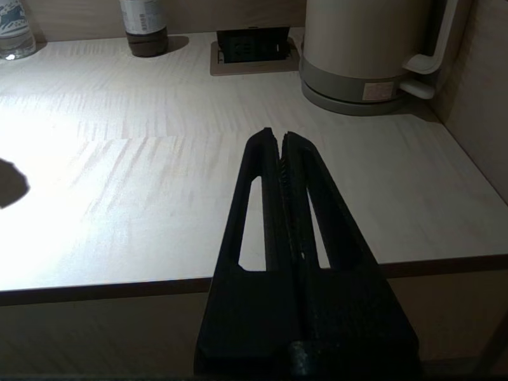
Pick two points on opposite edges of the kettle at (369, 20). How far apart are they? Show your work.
Real size: about 17.0 cm
Edge pixels: (306, 14), (462, 31)
Apparent size = sqrt((462 - 306)^2 + (31 - 14)^2) = 157 px
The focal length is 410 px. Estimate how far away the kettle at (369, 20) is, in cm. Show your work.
Depth = focal length * real size / apparent size = 410 * 17.0 / 157 = 44.4 cm
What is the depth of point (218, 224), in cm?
37.0
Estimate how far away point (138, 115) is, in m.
0.52
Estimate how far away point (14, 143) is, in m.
0.48
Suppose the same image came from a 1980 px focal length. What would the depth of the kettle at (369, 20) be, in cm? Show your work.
Depth = focal length * real size / apparent size = 1980 * 17.0 / 157 = 214.4 cm
